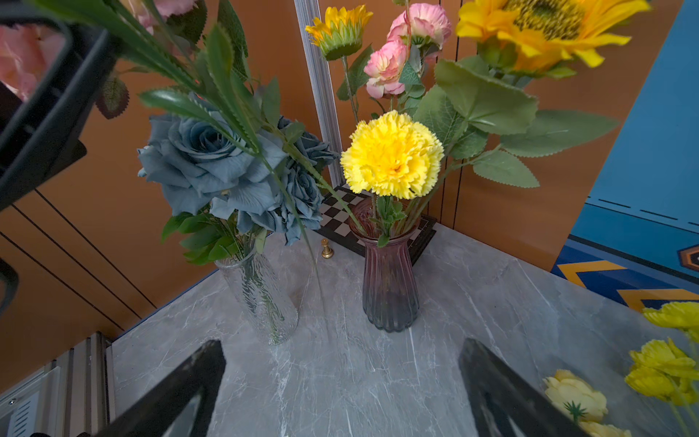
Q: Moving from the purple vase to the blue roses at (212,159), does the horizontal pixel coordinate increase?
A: No
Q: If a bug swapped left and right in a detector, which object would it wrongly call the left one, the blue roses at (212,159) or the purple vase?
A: The purple vase
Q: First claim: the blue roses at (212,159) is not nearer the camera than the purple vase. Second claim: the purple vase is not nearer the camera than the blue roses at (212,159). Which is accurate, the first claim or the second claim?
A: The second claim
